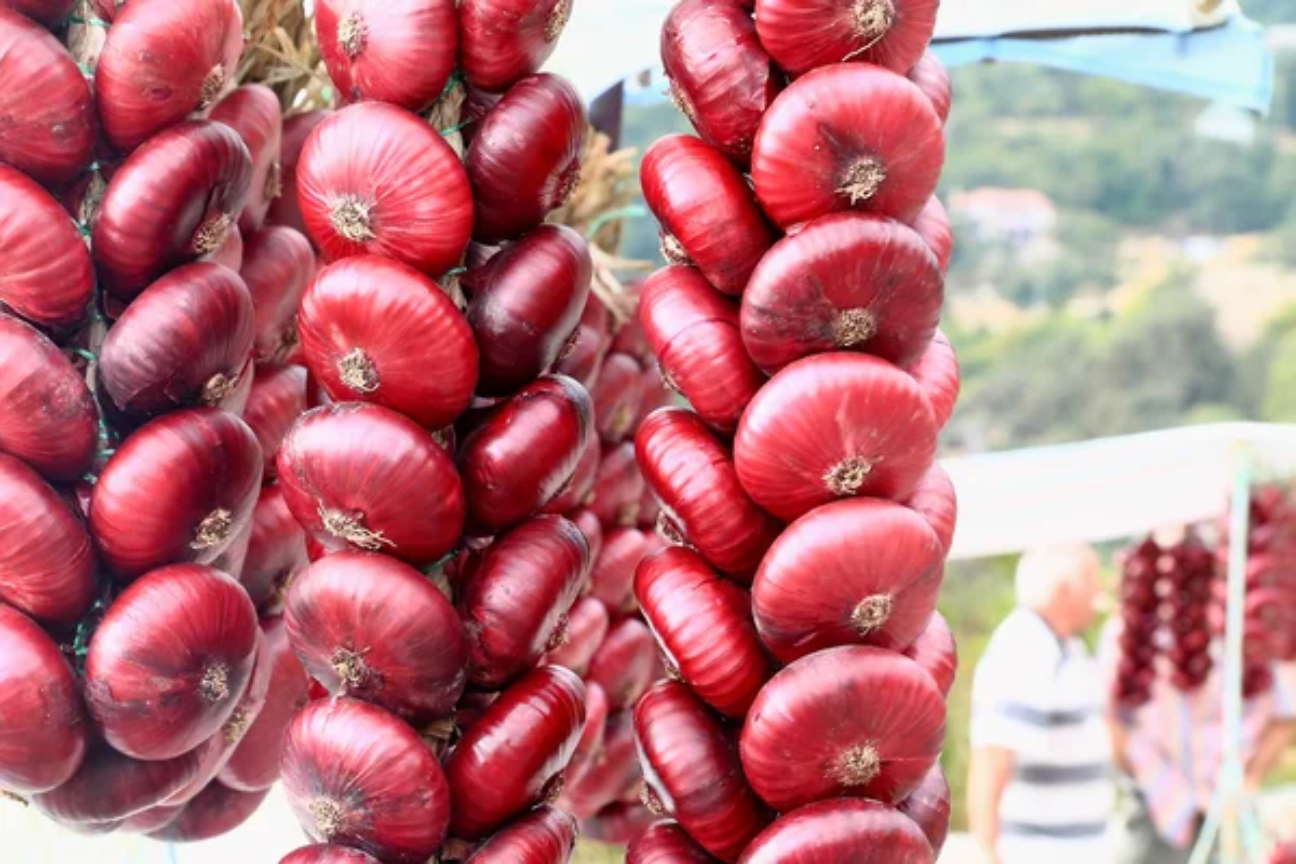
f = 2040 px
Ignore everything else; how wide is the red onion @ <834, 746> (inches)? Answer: 3.1 inches
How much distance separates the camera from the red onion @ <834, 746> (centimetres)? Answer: 77.3 centimetres
